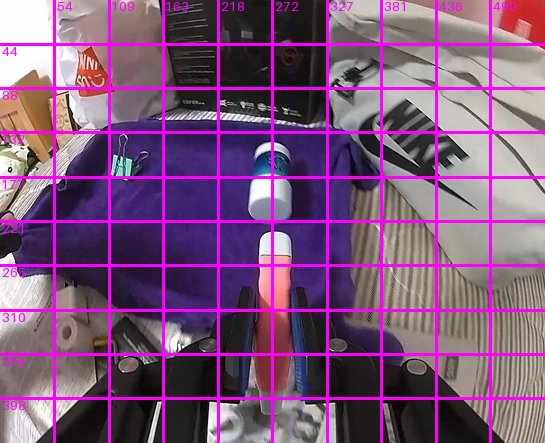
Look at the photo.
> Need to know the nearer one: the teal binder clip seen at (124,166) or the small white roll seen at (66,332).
the small white roll
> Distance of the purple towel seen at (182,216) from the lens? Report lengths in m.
approx. 0.242 m
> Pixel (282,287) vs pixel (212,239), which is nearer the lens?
pixel (282,287)
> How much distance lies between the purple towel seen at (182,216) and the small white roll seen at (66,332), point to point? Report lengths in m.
approx. 0.155 m
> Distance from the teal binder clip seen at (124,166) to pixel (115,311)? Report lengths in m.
approx. 0.173 m
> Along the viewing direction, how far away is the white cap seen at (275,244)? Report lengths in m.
approx. 0.129 m
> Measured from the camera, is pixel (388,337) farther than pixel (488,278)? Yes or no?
no
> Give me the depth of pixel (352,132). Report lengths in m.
approx. 0.269 m
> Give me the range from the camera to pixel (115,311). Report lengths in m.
approx. 0.187 m
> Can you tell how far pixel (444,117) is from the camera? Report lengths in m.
approx. 0.169 m
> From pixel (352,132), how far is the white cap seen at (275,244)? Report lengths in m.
approx. 0.199 m
